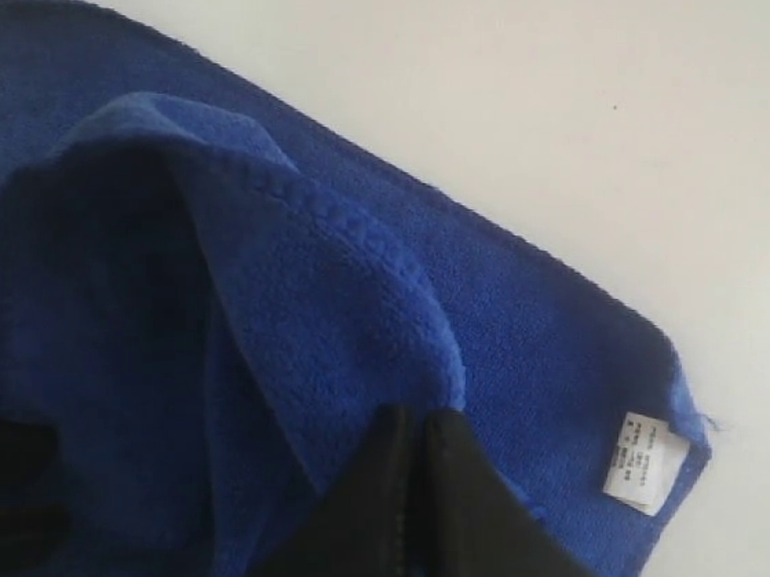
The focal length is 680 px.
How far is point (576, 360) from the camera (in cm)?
21.1
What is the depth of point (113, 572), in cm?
18.3
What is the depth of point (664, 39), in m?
0.245
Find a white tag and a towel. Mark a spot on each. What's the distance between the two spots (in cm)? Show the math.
White tag: pixel (645, 460), depth ≈ 20.5 cm
Towel: pixel (323, 282), depth ≈ 13.0 cm
Offset in the image plane ≈ 10.2 cm
Depth offset = 20.5 - 13.0 = 7.5 cm
Straight-line distance = √(offset in the image plane² + depth offset²) = √(10.2² + 7.5²) = 12.7 cm
